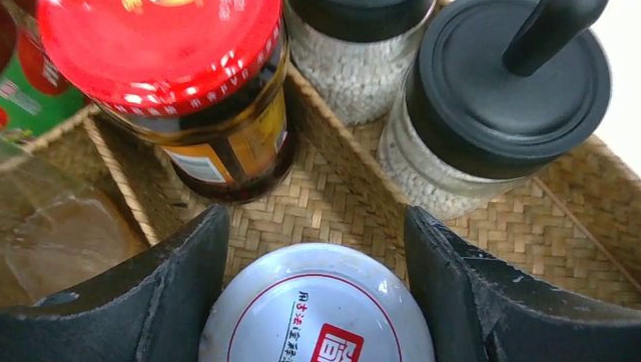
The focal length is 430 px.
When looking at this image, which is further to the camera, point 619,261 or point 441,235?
point 619,261

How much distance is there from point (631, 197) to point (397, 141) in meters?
0.105

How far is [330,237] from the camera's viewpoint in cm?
23.2

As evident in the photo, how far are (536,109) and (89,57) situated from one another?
0.417 ft

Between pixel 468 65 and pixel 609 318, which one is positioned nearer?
pixel 609 318

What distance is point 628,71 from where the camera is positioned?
259 mm

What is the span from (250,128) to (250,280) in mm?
58

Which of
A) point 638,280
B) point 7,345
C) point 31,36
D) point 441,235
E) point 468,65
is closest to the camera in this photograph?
point 7,345

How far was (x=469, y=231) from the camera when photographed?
0.233 meters

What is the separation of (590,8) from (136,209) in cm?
16.4

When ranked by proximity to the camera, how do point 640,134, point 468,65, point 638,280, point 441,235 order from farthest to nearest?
point 640,134 → point 638,280 → point 468,65 → point 441,235

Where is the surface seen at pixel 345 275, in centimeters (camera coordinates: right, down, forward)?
(0.6, 2.4, 11.1)

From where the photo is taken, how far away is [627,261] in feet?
0.719

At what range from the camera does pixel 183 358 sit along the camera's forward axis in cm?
9.7

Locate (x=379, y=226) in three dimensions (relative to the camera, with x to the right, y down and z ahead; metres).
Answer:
(0.031, 0.024, 0.232)

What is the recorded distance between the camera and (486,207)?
0.775 ft

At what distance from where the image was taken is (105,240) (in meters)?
0.196

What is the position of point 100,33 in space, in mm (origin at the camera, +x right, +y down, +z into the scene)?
(-56, -38, 108)

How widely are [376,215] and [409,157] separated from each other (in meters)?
0.061

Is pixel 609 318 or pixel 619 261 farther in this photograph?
pixel 619 261

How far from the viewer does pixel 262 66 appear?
0.117 m

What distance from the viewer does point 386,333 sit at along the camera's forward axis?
0.107 m
